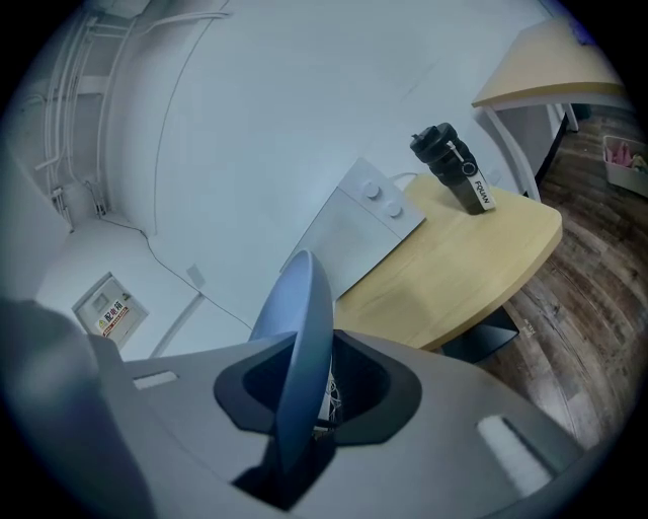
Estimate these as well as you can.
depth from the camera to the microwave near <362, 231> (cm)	41.5
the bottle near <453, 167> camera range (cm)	18.8
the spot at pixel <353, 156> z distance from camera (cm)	56.6
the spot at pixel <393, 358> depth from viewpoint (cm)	6.5
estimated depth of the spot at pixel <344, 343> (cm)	8.7
